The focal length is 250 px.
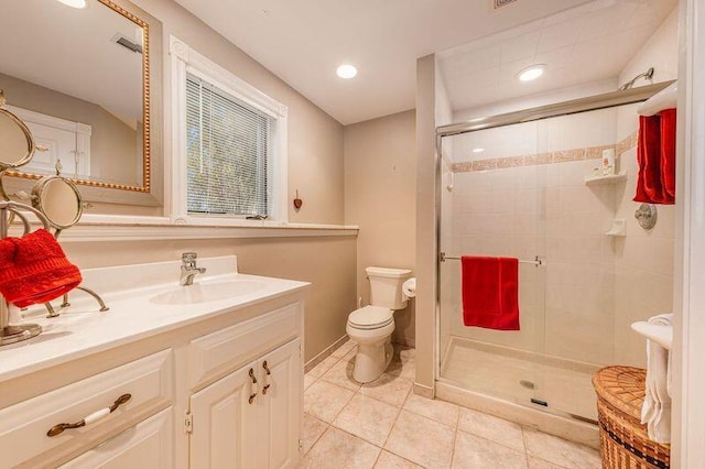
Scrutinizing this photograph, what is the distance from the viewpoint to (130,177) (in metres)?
1.11

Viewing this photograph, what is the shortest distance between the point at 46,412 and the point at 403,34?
2086 millimetres

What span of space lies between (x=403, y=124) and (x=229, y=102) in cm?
153

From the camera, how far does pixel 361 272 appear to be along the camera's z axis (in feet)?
8.74

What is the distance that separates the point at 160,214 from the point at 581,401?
8.64 feet

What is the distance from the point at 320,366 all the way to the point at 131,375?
5.59 ft

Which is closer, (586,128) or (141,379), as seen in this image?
(141,379)

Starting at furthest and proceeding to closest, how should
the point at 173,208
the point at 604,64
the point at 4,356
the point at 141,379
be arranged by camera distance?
the point at 604,64
the point at 173,208
the point at 141,379
the point at 4,356

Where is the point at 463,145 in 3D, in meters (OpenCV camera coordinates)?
(0.94, -0.75, 2.12)

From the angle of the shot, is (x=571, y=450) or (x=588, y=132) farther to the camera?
(x=588, y=132)

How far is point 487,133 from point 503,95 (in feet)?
1.30

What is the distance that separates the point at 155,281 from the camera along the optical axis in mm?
1128

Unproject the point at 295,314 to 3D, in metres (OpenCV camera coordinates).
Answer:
(-0.25, 0.36, 1.11)

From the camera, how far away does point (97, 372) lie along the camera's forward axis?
0.57 metres

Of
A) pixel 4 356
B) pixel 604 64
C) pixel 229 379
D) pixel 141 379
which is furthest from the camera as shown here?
pixel 604 64

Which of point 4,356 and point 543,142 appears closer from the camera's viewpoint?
point 4,356

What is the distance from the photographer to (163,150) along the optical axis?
48.1 inches

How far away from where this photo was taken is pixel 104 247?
99 cm

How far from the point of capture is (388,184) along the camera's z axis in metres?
2.49

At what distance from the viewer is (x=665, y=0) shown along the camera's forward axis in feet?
4.20

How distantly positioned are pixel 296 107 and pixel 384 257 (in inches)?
62.0

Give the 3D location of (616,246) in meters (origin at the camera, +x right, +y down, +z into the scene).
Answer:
(1.91, 0.08, 1.80)

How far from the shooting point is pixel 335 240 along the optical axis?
238cm
